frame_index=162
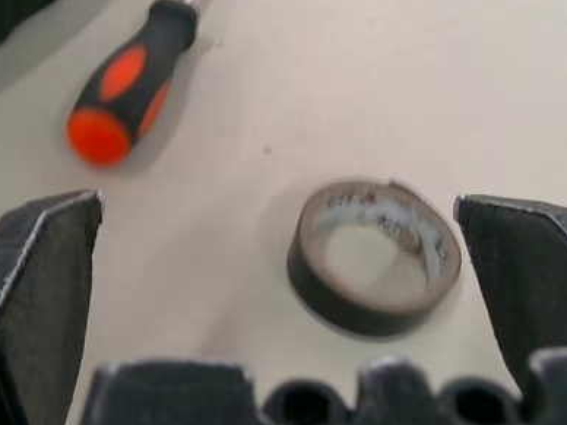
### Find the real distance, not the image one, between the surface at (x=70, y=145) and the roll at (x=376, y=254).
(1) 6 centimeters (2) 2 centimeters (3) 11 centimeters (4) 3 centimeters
3

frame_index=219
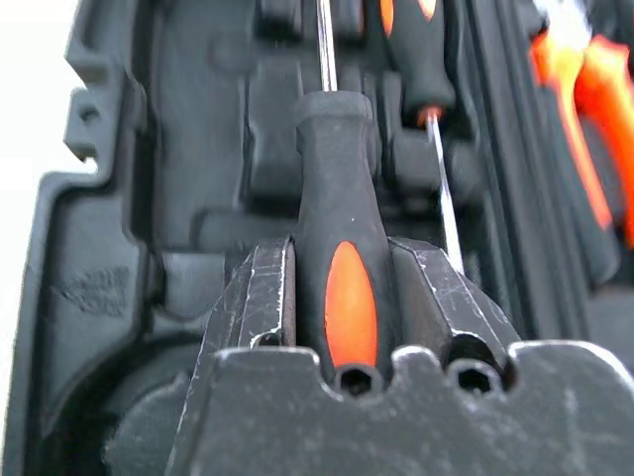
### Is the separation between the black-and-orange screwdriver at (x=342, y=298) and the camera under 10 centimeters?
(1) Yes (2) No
1

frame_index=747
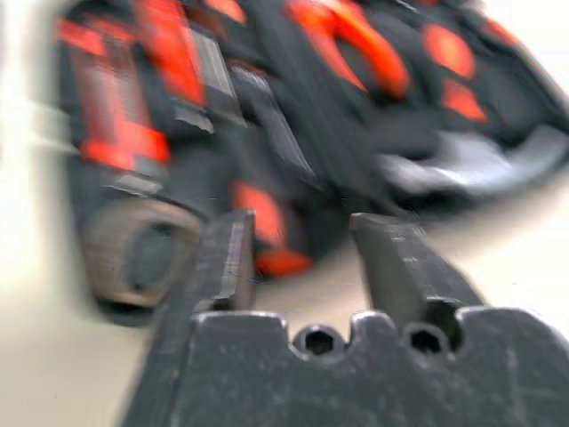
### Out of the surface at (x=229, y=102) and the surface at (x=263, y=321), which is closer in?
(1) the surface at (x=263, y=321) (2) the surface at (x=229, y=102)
1

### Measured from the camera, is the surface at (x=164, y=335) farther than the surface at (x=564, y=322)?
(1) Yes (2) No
2

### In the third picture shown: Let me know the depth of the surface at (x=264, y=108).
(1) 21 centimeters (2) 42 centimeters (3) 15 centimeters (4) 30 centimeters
1

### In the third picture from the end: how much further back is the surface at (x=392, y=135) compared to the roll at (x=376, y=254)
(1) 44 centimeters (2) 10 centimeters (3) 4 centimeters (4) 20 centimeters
3

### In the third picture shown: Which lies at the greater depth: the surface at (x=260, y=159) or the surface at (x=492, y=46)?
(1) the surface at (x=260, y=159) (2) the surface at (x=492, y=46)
2

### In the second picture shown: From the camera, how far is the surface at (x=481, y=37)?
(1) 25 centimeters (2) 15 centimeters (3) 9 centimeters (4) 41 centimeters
2

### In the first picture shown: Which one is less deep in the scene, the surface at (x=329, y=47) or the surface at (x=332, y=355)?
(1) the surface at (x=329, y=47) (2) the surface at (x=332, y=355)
2

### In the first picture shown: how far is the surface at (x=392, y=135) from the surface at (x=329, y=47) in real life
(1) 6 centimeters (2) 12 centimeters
1

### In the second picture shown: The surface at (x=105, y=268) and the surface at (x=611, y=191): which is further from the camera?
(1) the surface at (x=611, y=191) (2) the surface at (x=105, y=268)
1

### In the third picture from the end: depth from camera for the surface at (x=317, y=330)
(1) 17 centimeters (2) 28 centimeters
1

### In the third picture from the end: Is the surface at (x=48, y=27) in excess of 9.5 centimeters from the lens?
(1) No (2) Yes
2

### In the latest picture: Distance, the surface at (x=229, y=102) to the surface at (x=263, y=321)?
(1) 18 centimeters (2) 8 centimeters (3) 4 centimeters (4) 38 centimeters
1

